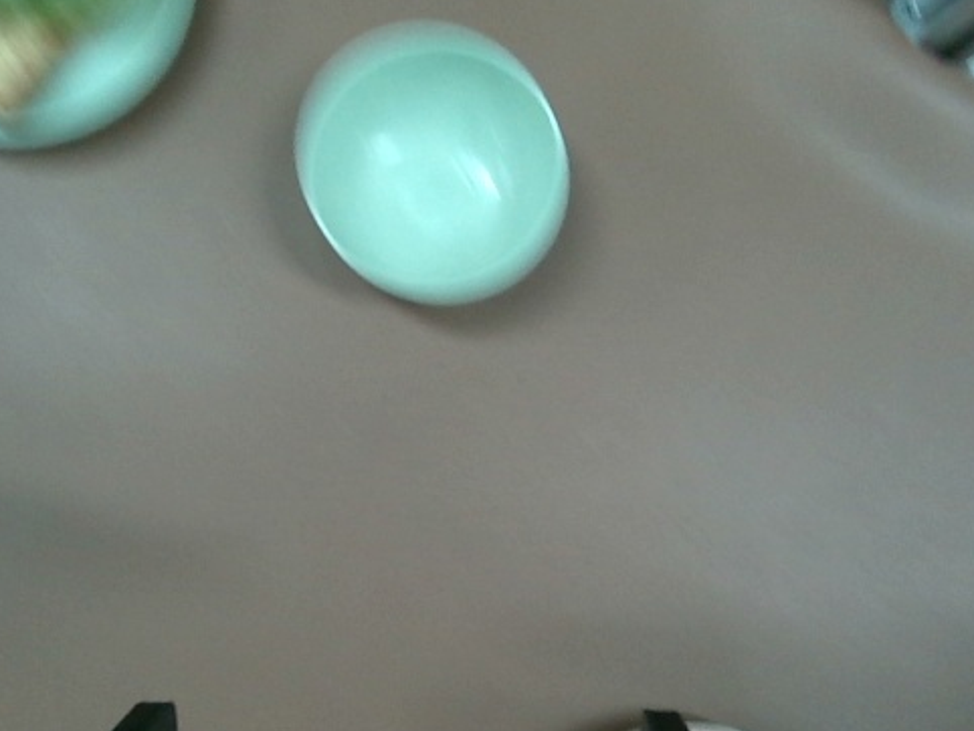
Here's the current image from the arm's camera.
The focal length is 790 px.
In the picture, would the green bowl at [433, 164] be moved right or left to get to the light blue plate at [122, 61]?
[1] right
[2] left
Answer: [2]
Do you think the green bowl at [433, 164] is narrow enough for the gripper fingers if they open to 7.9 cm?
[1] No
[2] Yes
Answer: [1]
